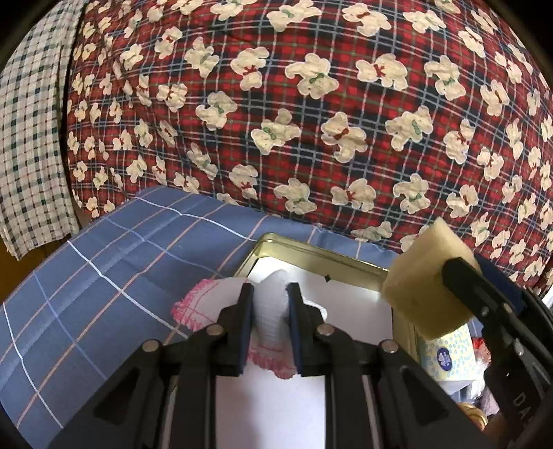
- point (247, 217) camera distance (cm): 38
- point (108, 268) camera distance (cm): 22
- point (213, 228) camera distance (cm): 33
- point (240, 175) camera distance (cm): 37
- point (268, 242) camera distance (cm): 27
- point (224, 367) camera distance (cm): 6
